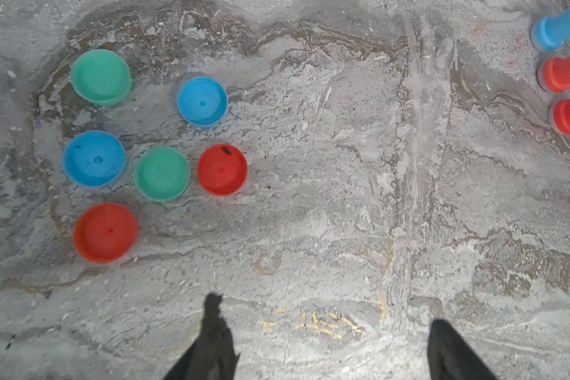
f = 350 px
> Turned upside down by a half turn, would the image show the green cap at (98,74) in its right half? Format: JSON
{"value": "yes"}
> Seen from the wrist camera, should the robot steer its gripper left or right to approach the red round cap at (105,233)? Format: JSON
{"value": "left"}
